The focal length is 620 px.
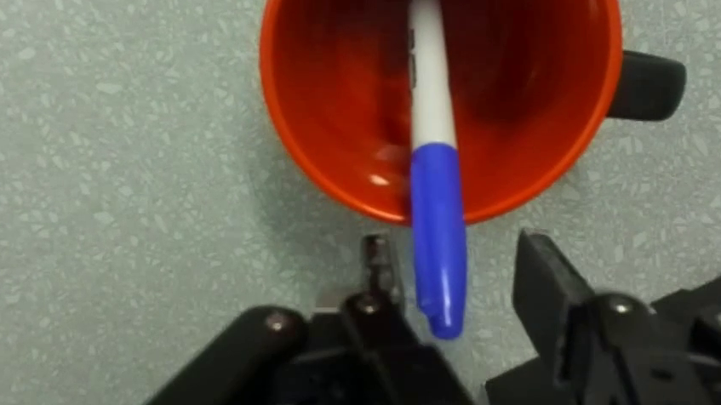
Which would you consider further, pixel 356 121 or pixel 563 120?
pixel 356 121

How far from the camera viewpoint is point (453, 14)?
22.6 cm

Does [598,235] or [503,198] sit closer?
[503,198]

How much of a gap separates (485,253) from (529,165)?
0.101 metres

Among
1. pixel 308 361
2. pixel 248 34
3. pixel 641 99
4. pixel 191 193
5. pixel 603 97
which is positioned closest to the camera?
pixel 308 361

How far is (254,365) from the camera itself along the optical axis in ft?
0.348

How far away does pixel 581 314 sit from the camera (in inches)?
5.19

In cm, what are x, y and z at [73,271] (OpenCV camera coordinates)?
(-13.2, 3.2, 28.4)

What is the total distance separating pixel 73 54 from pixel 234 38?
0.068m

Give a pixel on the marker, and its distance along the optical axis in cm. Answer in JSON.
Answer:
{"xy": [435, 142], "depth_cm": 16.9}

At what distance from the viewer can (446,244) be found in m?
0.154

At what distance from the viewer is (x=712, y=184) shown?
0.835 ft

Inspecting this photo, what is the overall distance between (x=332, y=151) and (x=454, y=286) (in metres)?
0.060

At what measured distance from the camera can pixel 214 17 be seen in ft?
0.797

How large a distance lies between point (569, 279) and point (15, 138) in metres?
0.235

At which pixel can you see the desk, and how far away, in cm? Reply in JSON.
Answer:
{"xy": [89, 168], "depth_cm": 26.7}

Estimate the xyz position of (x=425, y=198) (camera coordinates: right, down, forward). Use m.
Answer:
(0.016, -0.001, 0.160)

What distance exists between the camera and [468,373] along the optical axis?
289 millimetres

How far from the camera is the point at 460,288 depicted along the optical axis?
5.99 inches
